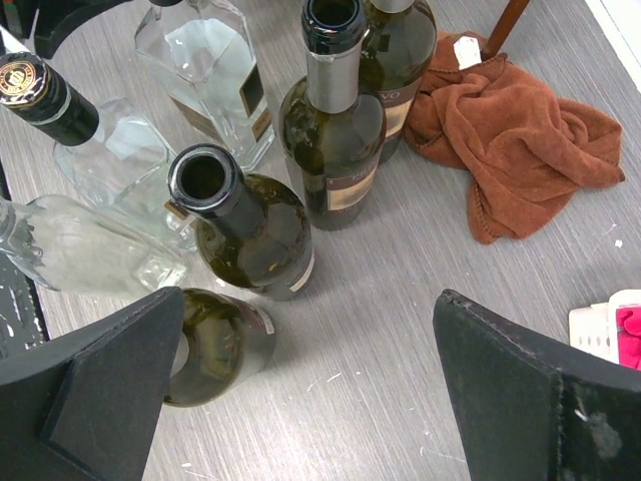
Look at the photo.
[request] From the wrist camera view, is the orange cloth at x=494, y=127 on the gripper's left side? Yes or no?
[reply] no
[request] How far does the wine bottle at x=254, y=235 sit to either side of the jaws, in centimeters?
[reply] 2.9 centimeters to the left
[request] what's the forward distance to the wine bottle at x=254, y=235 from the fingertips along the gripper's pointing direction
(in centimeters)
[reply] around 7.9 centimeters
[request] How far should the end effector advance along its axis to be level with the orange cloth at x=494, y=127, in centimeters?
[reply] around 28.3 centimeters
